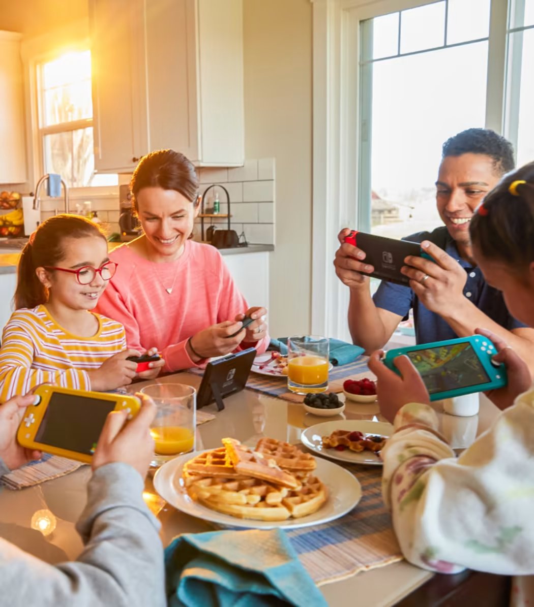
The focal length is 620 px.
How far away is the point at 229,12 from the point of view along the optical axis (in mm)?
3566

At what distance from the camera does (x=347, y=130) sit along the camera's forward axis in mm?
3332

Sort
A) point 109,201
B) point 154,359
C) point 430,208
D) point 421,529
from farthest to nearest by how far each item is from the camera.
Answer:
point 109,201
point 430,208
point 154,359
point 421,529

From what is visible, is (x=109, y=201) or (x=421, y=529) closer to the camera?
(x=421, y=529)

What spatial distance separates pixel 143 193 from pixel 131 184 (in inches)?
5.2

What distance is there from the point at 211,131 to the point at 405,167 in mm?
1144

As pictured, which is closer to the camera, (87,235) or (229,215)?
(87,235)

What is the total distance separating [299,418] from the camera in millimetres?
1340

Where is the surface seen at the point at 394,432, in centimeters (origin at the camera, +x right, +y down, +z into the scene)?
(20, 20, 97)

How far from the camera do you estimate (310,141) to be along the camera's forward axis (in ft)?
11.1

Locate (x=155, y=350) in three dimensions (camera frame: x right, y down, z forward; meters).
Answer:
(-0.27, 0.12, 1.53)

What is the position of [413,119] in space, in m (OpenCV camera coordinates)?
(0.73, -0.92, 3.11)

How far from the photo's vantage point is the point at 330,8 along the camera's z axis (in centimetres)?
321

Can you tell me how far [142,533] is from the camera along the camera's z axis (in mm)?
693

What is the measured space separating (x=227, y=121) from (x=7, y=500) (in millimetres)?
3020

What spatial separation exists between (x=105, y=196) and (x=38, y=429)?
3924mm

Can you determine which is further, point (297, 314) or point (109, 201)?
point (109, 201)

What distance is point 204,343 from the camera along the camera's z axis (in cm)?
175

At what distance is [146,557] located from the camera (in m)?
0.67

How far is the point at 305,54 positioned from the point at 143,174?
1.70 m

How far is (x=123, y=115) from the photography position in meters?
4.04

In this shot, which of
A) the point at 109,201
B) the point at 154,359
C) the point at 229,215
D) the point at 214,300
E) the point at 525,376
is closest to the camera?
the point at 525,376

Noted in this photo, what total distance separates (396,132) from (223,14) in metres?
1.25
